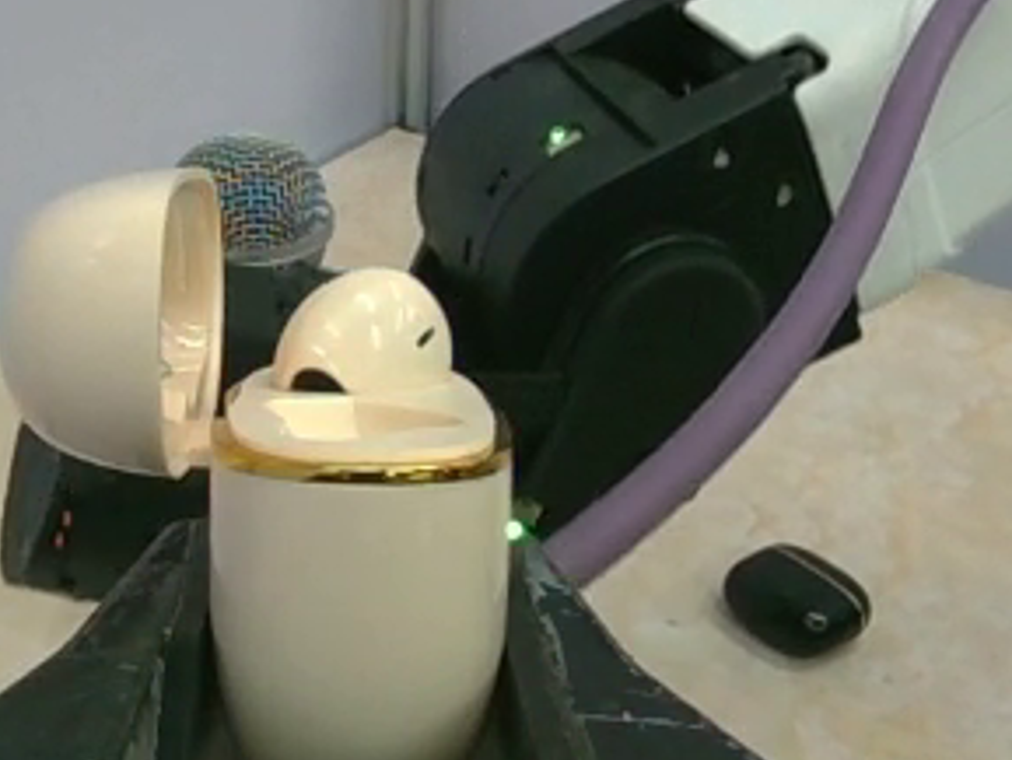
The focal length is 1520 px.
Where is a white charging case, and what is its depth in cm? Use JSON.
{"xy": [351, 642], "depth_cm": 10.4}
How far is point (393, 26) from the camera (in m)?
1.08
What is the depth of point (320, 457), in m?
0.10
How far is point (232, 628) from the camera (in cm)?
10.7
